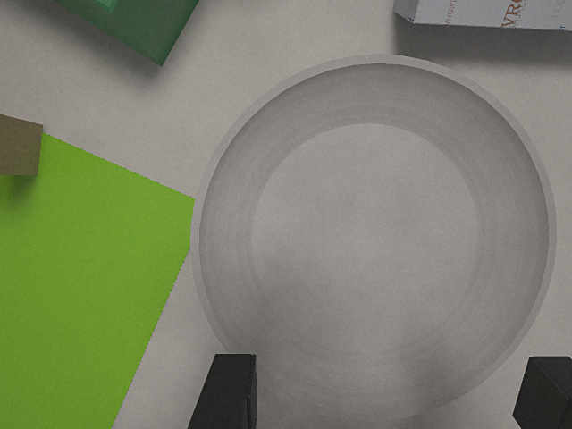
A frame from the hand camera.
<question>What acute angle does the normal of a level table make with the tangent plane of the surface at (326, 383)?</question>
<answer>About 51°.</answer>
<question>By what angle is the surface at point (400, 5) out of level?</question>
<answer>About 90°.</answer>
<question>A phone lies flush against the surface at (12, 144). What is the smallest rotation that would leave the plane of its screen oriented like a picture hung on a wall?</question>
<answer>About 0°.</answer>
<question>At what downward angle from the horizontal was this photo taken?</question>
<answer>About 84°.</answer>
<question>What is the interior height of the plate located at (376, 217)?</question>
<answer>About 2.0cm.</answer>
